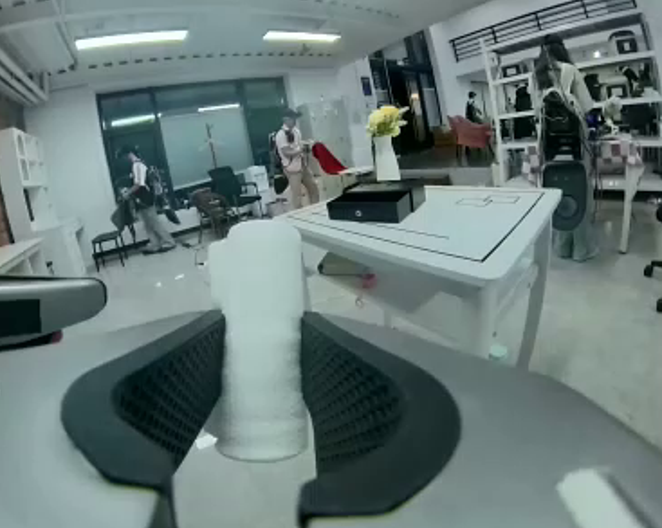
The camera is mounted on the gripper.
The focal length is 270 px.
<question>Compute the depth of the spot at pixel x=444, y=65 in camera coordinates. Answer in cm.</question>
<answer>The camera is 549.2 cm from the spot at pixel x=444, y=65.</answer>
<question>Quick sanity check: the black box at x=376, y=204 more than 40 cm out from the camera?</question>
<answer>yes</answer>
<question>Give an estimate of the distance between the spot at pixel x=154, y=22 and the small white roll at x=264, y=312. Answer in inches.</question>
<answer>Around 148.2 in.</answer>
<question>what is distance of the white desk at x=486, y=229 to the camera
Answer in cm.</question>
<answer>60.8 cm.</answer>
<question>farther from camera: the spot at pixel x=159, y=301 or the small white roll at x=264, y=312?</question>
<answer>The spot at pixel x=159, y=301, it's more distant.</answer>
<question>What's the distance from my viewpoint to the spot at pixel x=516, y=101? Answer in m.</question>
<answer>About 3.703 m from the camera.</answer>
